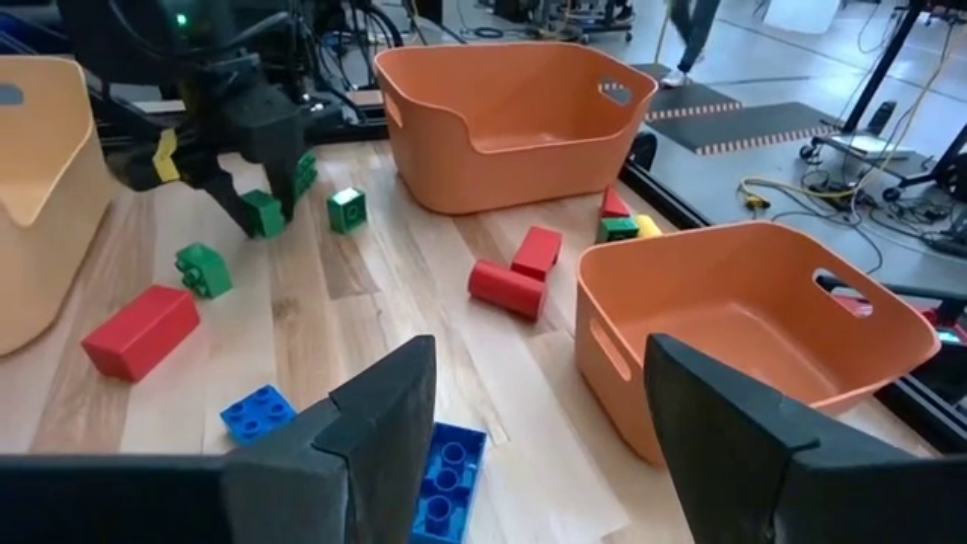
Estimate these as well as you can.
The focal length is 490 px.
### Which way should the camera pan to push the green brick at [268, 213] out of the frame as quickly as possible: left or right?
right

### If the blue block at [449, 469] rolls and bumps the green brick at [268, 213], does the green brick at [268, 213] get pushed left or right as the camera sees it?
left

